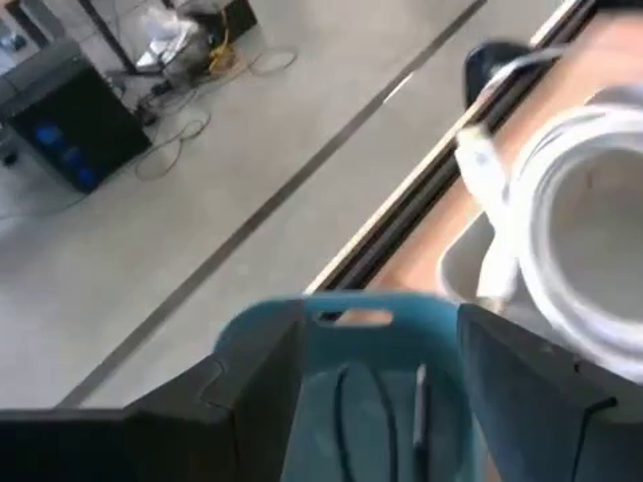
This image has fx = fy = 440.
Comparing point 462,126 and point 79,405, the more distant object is point 79,405.
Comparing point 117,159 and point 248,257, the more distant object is point 117,159.
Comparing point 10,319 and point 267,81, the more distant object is point 267,81.
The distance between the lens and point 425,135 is 6.1 feet.
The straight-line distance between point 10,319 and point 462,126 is 7.5 feet.
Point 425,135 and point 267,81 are 4.0 feet apart.
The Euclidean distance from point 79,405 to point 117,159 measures 4.7 feet.
